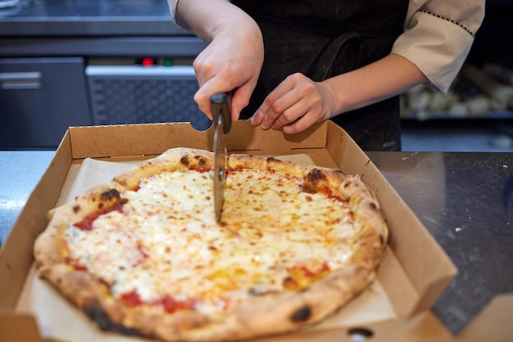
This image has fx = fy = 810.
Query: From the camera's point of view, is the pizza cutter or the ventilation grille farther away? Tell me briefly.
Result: The ventilation grille, it's more distant.
